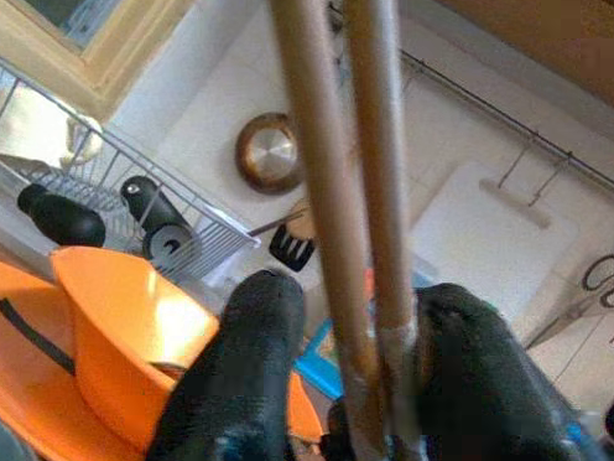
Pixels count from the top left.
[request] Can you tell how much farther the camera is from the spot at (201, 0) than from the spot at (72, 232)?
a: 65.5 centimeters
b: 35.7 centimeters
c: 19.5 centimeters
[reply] b: 35.7 centimeters
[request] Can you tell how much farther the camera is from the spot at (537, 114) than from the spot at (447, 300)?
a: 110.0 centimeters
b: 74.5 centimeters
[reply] b: 74.5 centimeters
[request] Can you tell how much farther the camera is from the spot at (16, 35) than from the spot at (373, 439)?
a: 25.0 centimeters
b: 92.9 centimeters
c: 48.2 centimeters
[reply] c: 48.2 centimeters
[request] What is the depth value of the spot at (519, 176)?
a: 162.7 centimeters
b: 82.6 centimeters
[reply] b: 82.6 centimeters
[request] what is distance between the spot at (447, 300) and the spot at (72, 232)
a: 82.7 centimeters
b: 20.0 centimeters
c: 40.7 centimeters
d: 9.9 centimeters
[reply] c: 40.7 centimeters
